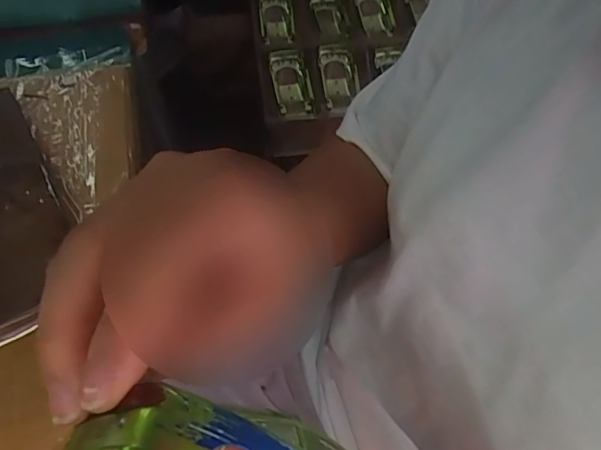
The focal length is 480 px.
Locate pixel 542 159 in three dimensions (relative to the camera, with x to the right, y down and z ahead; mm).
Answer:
(100, -27, 198)

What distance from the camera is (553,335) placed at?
201 millimetres

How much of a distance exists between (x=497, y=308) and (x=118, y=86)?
0.258 meters

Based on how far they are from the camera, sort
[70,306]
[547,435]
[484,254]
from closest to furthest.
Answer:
[70,306]
[547,435]
[484,254]

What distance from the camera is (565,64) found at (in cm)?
19.2

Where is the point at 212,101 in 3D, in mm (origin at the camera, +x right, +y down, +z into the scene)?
(-194, -273, 1052)

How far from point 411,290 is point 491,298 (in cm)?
4.4

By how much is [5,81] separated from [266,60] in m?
0.458

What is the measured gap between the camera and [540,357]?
0.205m

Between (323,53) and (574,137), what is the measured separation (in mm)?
567

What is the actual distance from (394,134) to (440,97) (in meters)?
0.055

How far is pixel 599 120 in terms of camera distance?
0.181 metres

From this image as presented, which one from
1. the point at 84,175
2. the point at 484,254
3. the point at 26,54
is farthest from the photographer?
the point at 26,54

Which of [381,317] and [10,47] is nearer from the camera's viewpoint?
[381,317]

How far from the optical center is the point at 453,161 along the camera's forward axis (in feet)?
0.774

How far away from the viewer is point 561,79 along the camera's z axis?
19.1cm

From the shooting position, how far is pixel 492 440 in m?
0.219

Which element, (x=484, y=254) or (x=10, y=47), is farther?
(x=10, y=47)

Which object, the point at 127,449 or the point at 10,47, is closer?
the point at 127,449

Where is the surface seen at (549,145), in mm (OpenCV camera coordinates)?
(102, -32, 195)

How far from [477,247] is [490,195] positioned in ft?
0.085

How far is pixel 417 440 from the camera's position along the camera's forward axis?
25.8 centimetres

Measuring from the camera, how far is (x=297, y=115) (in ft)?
2.235
